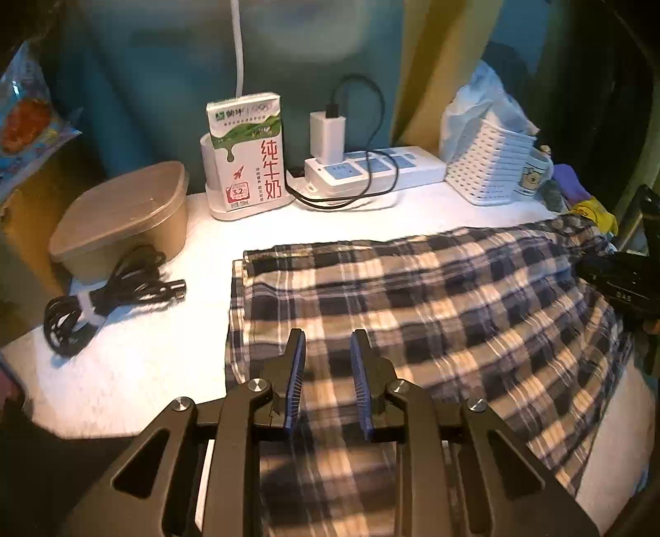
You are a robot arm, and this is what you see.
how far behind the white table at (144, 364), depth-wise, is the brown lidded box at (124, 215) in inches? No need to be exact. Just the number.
1
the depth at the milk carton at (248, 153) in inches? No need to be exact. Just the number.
8
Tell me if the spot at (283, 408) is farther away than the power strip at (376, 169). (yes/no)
no
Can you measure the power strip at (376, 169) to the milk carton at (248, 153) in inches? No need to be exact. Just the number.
6
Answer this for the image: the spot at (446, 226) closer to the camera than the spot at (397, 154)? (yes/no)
yes
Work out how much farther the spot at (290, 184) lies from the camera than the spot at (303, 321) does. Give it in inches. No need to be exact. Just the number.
4
